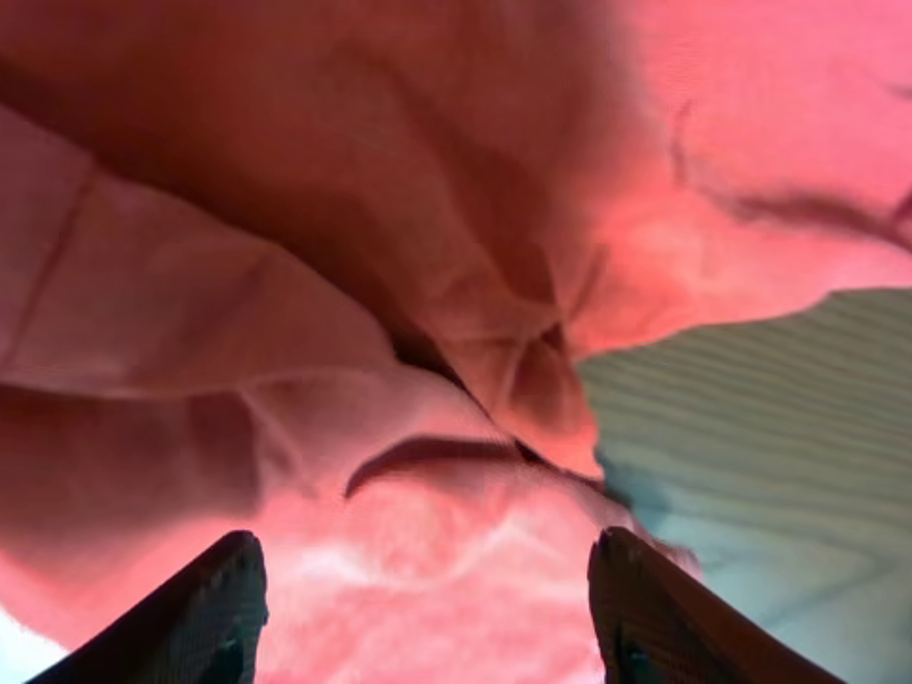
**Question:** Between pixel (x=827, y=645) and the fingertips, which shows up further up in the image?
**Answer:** the fingertips

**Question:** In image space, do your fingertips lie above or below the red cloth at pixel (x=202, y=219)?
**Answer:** below

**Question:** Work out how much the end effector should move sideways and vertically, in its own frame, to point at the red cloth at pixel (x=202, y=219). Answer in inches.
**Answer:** left: 1.4 inches / up: 1.8 inches

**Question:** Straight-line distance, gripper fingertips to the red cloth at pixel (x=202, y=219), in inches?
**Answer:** 2.5 inches

